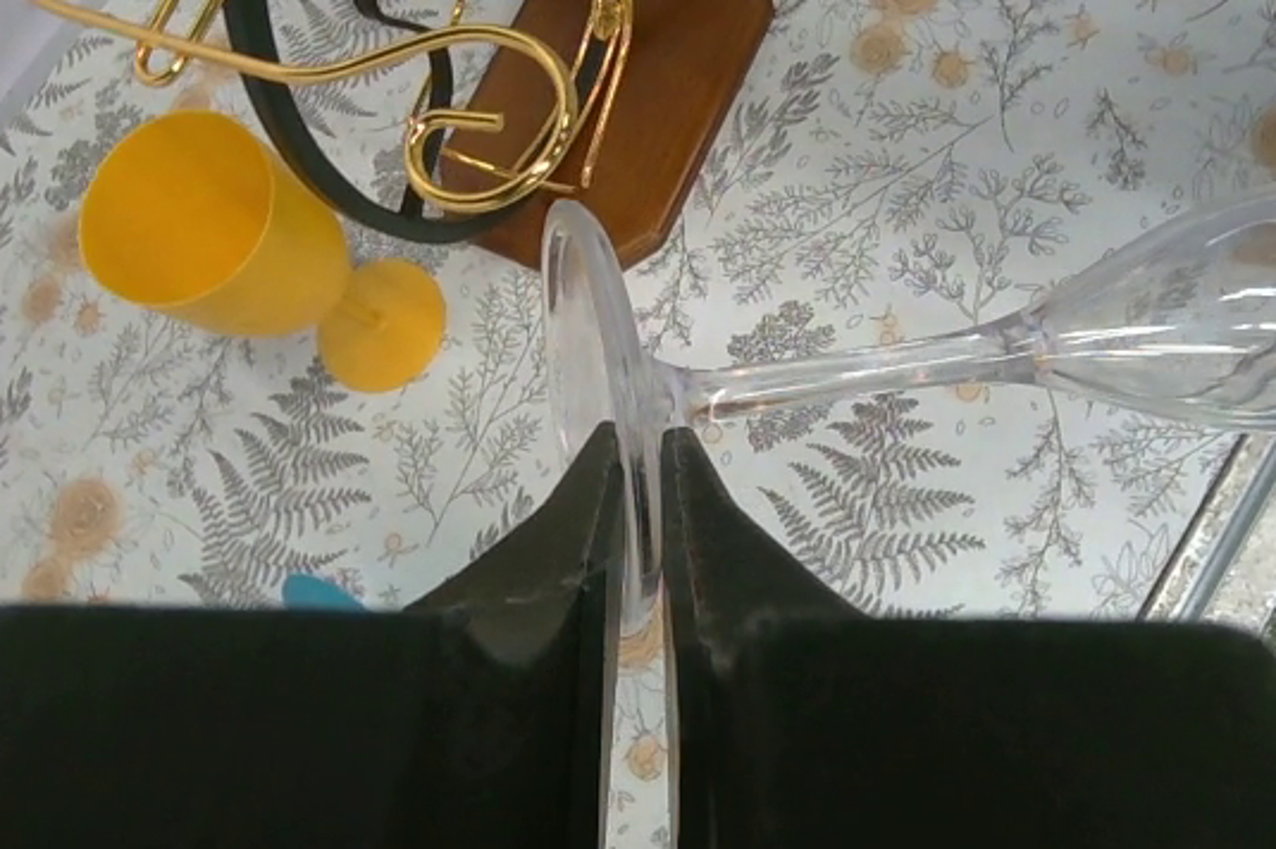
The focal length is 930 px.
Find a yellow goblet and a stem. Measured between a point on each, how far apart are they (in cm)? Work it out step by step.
Yellow goblet: pixel (203, 232), depth ~ 40.1 cm
Stem: pixel (993, 351), depth ~ 16.4 cm
Offset across the image ~ 26.0 cm
Depth offset = 40.1 - 16.4 = 23.7 cm
Straight-line distance = sqrt(offset across the image**2 + depth offset**2) = sqrt(26.0**2 + 23.7**2) = 35.2 cm
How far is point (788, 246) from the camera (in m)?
0.468
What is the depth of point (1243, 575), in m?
0.387
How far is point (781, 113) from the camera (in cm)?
48.8
